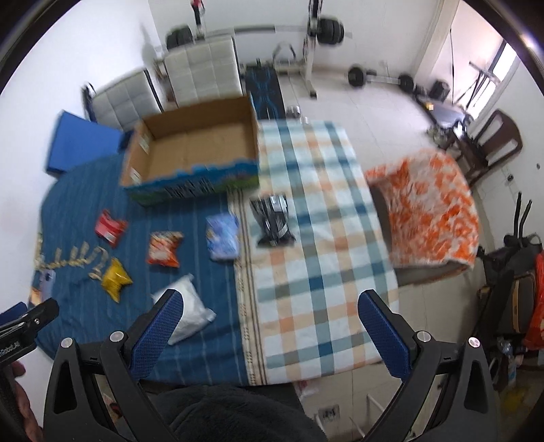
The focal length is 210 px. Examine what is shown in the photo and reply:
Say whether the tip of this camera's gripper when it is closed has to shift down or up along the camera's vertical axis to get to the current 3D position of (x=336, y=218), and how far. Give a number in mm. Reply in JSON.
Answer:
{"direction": "up", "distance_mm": 63}

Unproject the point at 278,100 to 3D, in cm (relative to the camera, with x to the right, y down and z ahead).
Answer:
(6.6, -98.6, 137.7)

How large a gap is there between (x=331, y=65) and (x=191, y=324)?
255.8 centimetres

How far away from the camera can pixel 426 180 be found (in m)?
0.482

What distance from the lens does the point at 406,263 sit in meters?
0.542

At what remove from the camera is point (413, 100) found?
1.767 metres

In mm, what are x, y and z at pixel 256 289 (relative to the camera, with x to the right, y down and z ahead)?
(-28, 120, 419)

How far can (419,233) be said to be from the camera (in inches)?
20.62

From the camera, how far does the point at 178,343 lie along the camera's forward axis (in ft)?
1.229

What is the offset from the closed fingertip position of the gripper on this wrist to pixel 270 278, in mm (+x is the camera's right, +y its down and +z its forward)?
(-1, 63, 296)

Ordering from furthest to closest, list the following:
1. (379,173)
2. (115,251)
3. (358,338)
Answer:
1. (379,173)
2. (115,251)
3. (358,338)

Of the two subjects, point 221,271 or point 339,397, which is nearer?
point 221,271

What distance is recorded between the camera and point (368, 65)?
5.419ft

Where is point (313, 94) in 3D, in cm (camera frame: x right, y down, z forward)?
(39.0, -123.6, 158.6)

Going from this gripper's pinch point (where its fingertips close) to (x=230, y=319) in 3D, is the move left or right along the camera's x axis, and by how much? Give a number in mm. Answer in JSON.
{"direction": "left", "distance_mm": 83}

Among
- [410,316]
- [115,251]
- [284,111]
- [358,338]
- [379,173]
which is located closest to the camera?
[358,338]

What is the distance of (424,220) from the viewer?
0.502 m

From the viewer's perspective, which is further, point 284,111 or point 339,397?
point 284,111

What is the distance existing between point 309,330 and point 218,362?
0.657 feet

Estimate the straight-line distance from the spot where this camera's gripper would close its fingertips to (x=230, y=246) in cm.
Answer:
31.1

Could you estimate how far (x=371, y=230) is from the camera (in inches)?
17.74

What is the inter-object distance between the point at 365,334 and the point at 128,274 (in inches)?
22.27

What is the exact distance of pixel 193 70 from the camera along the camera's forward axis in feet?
2.613

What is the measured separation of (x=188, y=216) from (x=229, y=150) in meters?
0.208

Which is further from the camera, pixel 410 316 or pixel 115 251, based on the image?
pixel 410 316

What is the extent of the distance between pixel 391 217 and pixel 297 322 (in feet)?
1.660

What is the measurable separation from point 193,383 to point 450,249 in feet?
2.312
